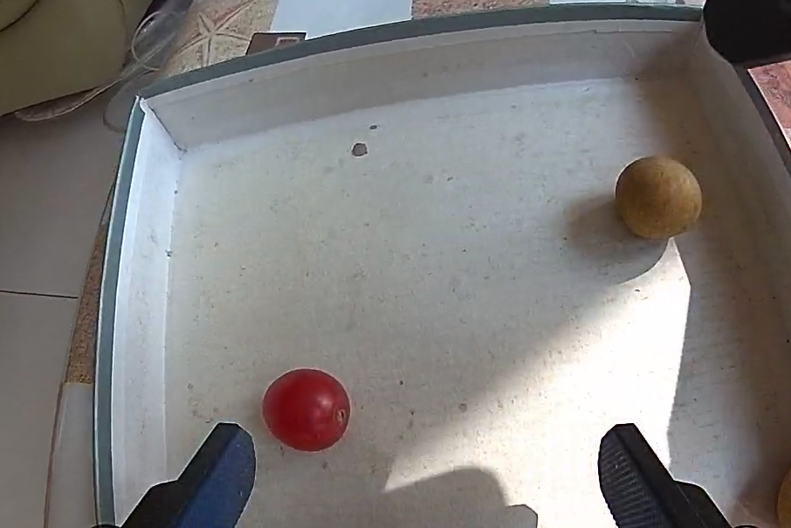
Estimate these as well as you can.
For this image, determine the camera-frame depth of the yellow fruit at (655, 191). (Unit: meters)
0.144 meters.

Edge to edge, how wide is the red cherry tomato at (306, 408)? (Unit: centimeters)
2.4 centimeters.

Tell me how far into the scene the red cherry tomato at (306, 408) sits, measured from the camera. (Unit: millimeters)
135 millimeters.

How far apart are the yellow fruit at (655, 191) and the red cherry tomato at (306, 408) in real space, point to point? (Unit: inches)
4.5 inches.

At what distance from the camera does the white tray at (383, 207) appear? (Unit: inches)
7.0 inches.

